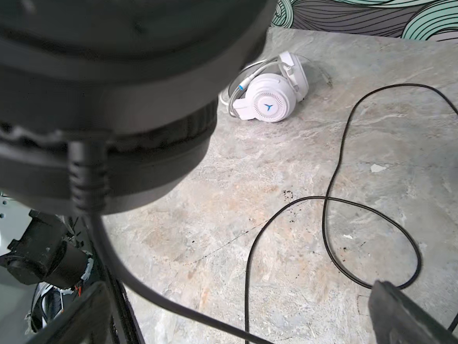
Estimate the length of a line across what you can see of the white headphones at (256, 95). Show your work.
Physical size ~ 17.1 cm
Edges: (227, 106), (306, 77)
Size in pixels = sqrt((306 - 227)**2 + (106 - 77)**2) = 84 px
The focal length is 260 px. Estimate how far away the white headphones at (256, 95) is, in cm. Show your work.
Depth = focal length * physical size / size in pixels = 260 * 17.1 / 84 = 52.9 cm
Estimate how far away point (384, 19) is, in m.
0.598
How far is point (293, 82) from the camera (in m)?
0.502
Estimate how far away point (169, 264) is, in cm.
43.6
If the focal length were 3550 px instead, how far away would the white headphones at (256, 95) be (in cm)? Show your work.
Depth = focal length * physical size / size in pixels = 3550 * 17.1 / 84 = 722.7 cm
